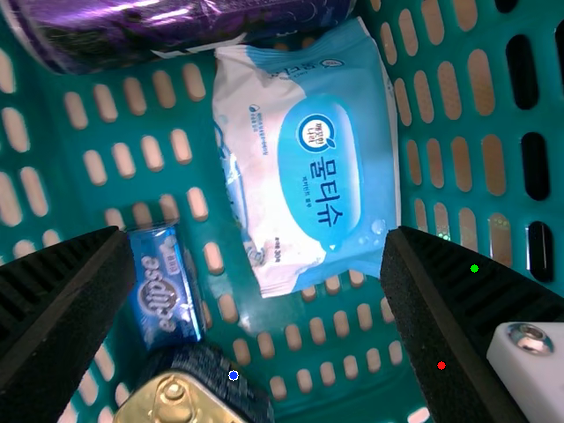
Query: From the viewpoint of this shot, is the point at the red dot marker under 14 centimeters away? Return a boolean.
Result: True
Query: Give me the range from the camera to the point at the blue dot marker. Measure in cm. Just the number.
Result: 22.5
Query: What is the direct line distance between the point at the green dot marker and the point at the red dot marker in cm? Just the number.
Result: 3.0
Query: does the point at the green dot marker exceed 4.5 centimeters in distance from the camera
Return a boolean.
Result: True
